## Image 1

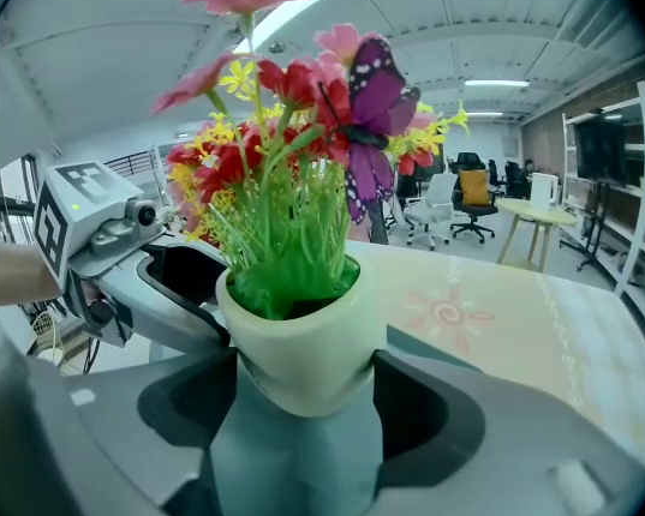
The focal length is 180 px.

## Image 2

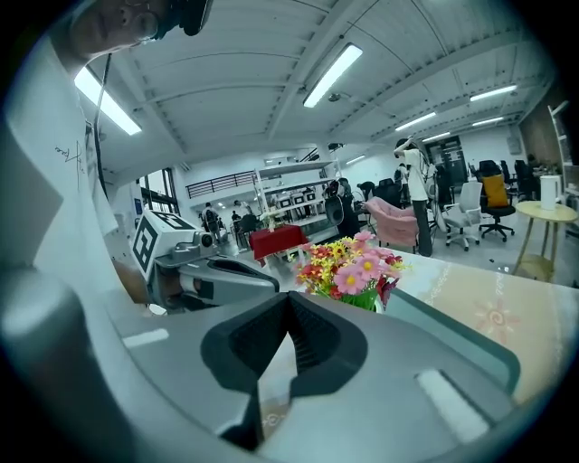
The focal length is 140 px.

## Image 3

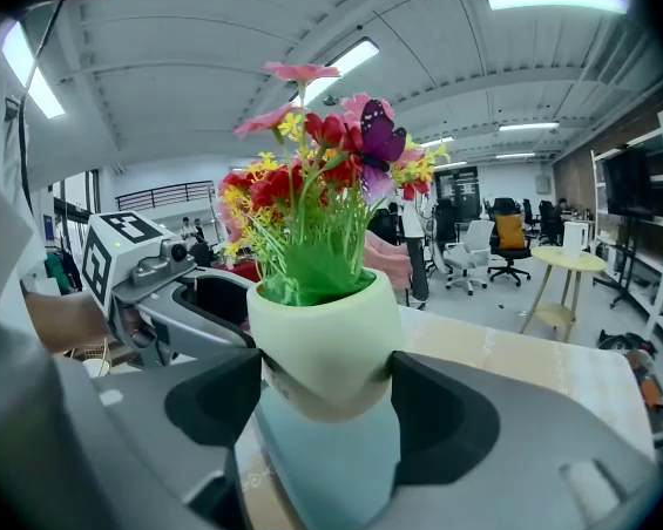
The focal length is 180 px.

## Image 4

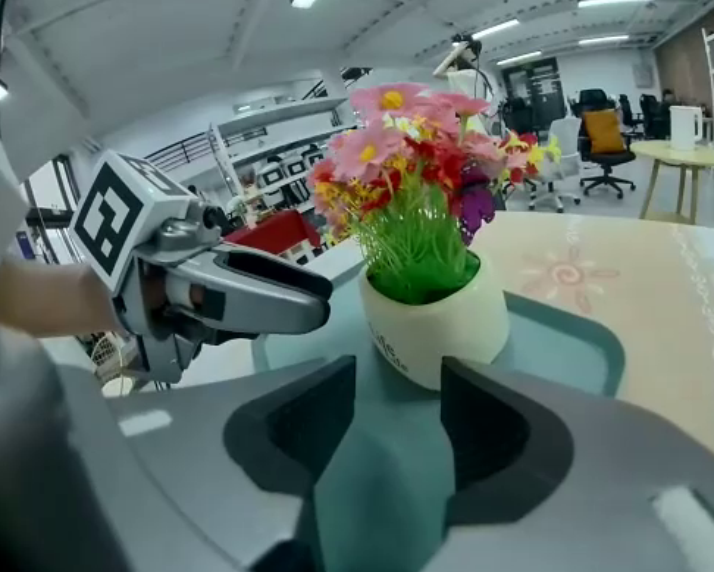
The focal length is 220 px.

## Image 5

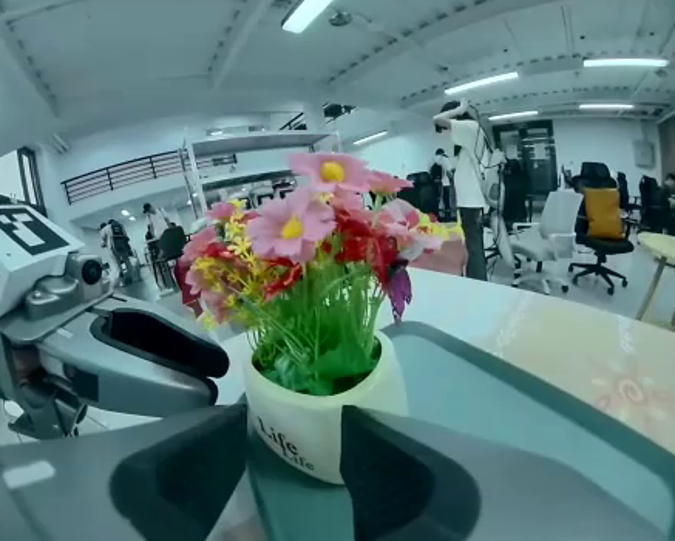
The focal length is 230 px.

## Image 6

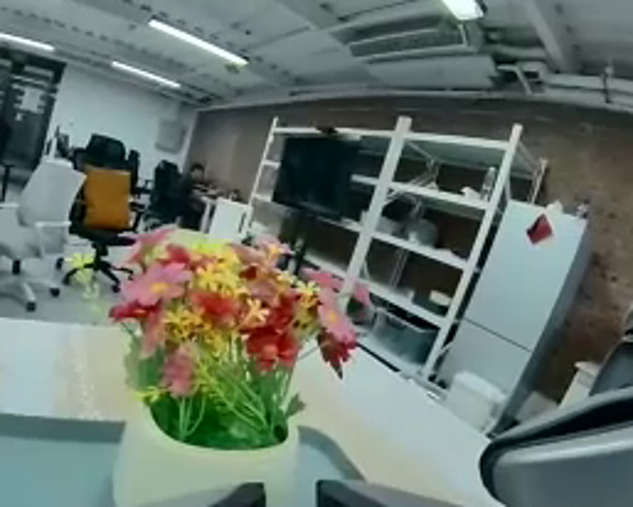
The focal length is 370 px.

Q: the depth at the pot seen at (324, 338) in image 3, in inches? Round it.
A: 3
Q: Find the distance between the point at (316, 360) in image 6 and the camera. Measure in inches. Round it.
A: 23
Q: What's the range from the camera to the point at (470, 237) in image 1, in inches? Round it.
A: 89
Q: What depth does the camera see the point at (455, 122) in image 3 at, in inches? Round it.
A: 111
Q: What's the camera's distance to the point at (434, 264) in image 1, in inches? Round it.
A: 12
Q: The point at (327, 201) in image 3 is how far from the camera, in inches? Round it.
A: 3
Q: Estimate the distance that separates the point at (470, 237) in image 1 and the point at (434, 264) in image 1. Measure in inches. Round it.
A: 109
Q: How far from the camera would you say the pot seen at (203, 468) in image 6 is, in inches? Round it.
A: 7
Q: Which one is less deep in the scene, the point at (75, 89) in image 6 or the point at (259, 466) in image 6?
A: point at (259, 466) in image 6
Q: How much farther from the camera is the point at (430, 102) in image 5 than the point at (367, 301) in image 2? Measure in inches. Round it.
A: 166
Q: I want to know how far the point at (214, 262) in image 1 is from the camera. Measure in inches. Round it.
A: 6
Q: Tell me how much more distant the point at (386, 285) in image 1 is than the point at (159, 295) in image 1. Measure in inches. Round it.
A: 7
